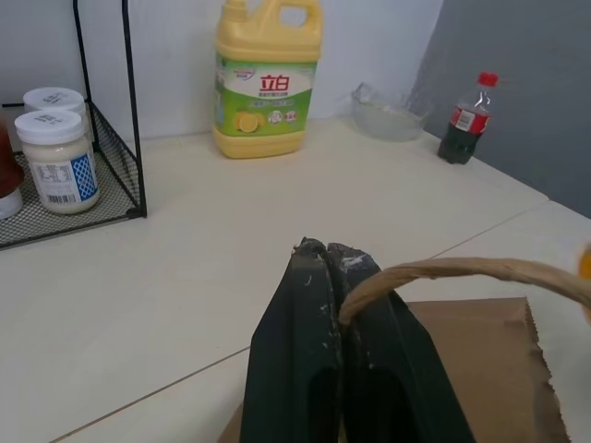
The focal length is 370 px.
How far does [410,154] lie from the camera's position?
2.230ft

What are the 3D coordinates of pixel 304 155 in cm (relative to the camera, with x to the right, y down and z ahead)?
(1.6, -11.1, 61.0)

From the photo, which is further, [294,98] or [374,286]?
[294,98]

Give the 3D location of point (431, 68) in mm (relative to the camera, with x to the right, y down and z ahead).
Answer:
(307, -342, 809)

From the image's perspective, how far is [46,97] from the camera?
397mm

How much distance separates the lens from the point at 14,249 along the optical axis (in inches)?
13.82

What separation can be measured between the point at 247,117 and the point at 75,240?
0.886 ft

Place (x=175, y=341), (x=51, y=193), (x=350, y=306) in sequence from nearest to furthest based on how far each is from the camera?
(x=350, y=306)
(x=175, y=341)
(x=51, y=193)

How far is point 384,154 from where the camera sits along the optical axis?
2.176ft

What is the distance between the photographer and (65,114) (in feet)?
1.216

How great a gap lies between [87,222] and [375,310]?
1.344ft

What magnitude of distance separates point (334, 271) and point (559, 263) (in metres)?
0.513

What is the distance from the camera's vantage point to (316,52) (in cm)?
50.3

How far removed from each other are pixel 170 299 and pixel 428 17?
0.765 metres

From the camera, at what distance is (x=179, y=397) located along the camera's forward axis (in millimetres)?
264

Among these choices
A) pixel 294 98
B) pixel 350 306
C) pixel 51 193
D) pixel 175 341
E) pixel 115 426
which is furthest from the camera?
pixel 294 98

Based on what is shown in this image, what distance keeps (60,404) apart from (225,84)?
39.6 cm

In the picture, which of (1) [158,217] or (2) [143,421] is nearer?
(2) [143,421]

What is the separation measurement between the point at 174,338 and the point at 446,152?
1.863 ft

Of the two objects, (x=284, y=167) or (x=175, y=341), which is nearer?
(x=175, y=341)

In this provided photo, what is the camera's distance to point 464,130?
621 millimetres

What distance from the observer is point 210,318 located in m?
0.322

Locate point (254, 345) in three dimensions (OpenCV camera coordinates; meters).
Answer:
(-0.007, 0.022, 0.065)
